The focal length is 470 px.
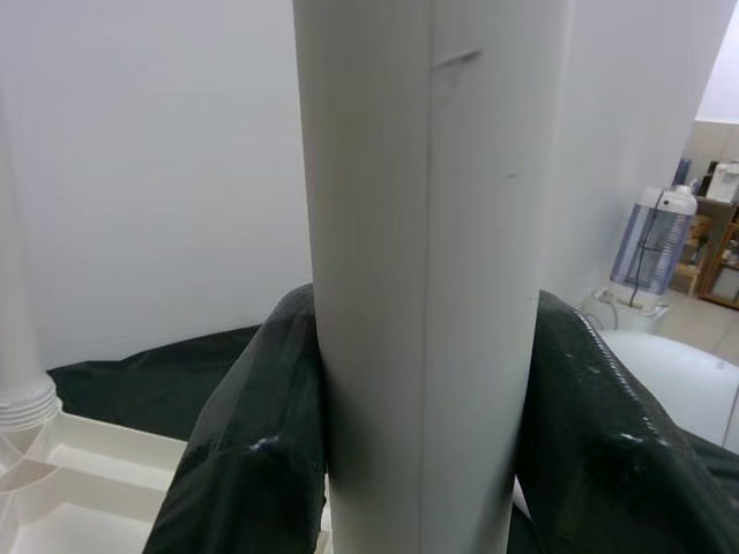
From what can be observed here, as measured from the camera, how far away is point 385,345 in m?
0.06

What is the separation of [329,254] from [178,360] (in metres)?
0.52

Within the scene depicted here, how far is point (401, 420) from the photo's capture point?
64 millimetres

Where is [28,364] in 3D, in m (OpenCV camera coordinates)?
(-0.302, 0.079, 0.406)

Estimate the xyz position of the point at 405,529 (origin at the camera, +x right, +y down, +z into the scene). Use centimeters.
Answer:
(0.5, 3.9, 7.1)

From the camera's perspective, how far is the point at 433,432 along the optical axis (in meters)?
0.06

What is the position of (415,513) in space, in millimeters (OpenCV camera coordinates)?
(6, 36, 70)

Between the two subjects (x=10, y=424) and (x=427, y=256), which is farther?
(x=10, y=424)

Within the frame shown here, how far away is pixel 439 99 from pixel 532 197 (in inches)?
0.66

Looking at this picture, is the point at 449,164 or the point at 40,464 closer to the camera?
the point at 449,164

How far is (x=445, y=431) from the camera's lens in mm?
63

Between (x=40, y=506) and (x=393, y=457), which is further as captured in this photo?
(x=40, y=506)

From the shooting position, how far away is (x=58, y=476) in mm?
342

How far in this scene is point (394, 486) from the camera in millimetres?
69

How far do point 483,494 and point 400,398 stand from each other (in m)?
0.02

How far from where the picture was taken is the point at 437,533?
7.1cm

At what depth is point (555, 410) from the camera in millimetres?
62

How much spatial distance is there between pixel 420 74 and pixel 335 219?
0.066ft

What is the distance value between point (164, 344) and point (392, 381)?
1.660ft

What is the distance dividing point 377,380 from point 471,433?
0.01 meters

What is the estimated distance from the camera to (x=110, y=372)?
0.47 meters
